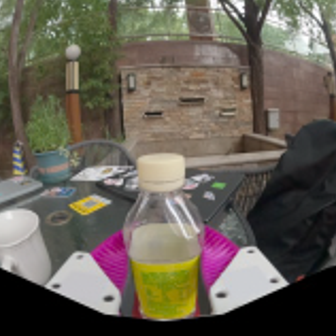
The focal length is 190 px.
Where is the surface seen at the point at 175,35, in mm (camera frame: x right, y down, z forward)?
(160, -2618, 2995)

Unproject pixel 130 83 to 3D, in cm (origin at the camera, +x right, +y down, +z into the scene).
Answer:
(-68.4, -152.9, 311.2)

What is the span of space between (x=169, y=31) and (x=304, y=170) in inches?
149.45

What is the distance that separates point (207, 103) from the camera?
3.462 metres

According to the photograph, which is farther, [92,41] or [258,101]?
[258,101]

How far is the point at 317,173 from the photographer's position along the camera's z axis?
299mm

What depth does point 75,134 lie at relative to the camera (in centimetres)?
231.7

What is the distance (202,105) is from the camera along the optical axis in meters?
3.467

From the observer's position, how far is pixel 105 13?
89.73 inches

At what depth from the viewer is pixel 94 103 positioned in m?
2.708

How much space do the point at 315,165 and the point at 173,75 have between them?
3433 mm

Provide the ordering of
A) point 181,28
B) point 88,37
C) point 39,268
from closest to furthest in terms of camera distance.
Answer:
point 39,268 < point 88,37 < point 181,28

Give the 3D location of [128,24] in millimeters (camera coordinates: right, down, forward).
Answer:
(-781, -2829, 2809)

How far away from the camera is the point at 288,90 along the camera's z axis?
11.411 ft

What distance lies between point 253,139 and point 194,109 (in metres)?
1.300

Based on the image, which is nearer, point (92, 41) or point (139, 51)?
point (92, 41)

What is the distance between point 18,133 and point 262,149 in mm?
4231

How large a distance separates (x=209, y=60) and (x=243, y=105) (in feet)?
3.849

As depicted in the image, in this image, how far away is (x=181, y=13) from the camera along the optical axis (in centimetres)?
283.3

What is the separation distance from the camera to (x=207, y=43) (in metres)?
3.110

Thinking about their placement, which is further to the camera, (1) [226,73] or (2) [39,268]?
(1) [226,73]

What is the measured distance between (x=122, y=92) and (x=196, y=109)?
1480mm

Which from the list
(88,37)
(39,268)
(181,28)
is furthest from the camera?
(181,28)
